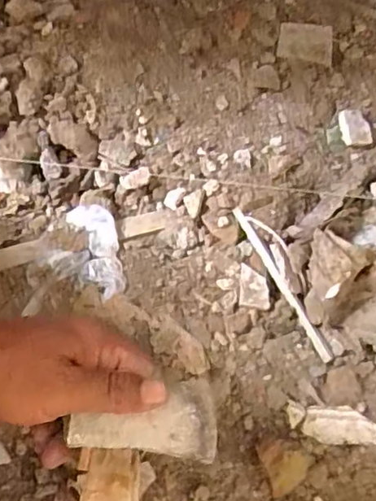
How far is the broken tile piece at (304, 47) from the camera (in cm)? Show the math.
Edges: (277, 44), (333, 44)
Physical span ~ 5.9 cm
Apparent span = 333 - 277 = 56 px
Focal length ~ 590 px
Distance = focal length * physical span / apparent span = 590 * 5.9 / 56 = 62.2 cm
